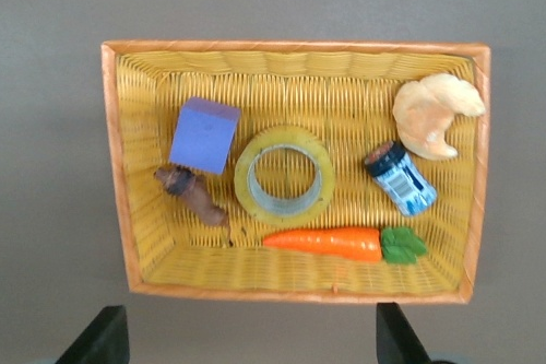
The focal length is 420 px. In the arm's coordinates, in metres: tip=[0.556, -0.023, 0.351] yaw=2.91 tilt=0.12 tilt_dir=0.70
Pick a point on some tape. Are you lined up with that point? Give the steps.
Tape: at (286, 213)
Going straight down, the gripper lands at: (288, 145)
Offset right in the image ≈ -0.001 m
Offset up in the image ≈ -0.070 m
Image right, in the arm's axes = (cos(yaw), sin(yaw)) = (cos(2.91), sin(2.91)) = (-0.973, 0.230)
Image up, in the arm's axes = (-sin(yaw), cos(yaw)) = (-0.230, -0.973)
Move = offset right × image right + offset up × image up = -0.001 × (-0.973, 0.230) + (-0.070) × (-0.230, -0.973) = (0.017, 0.068) m
Goal = tip + move = (0.556, -0.023) + (0.017, 0.068) = (0.573, 0.045) m
Distance to move = √(0.017² + 0.068²) = 0.070 m
Lined up (within 0.02 m)? 0.070 ≥ 0.02, so no
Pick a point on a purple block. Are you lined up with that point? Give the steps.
Purple block: at (206, 124)
Going straight down, the gripper lands at: (288, 145)
Offset right in the image ≈ -0.080 m
Offset up in the image ≈ 0.036 m
Image right, in the arm's axes = (cos(yaw), sin(yaw)) = (cos(2.91), sin(2.91)) = (-0.973, 0.230)
Image up, in the arm's axes = (-sin(yaw), cos(yaw)) = (-0.230, -0.973)
Move = offset right × image right + offset up × image up = -0.080 × (-0.973, 0.230) + 0.036 × (-0.230, -0.973) = (0.070, -0.053) m
Goal = tip + move = (0.556, -0.023) + (0.070, -0.053) = (0.626, -0.076) m
Distance to move = √(0.070² + (-0.053)²) = 0.088 m
Lined up (within 0.02 m)? 0.088 ≥ 0.02, so no
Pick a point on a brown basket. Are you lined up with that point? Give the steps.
Brown basket: at (330, 89)
Going straight down, the gripper lands at: (288, 145)
Offset right in the image ≈ 0.048 m
Offset up in the image ≈ 0.065 m
Image right, in the arm's axes = (cos(yaw), sin(yaw)) = (cos(2.91), sin(2.91)) = (-0.973, 0.230)
Image up, in the arm's axes = (-sin(yaw), cos(yaw)) = (-0.230, -0.973)
Move = offset right × image right + offset up × image up = 0.048 × (-0.973, 0.230) + 0.065 × (-0.230, -0.973) = (-0.062, -0.052) m
Goal = tip + move = (0.556, -0.023) + (-0.062, -0.052) = (0.494, -0.075) m
Distance to move = √((-0.062)² + (-0.052)²) = 0.081 m
Lined up (within 0.02 m)? 0.081 ≥ 0.02, so no
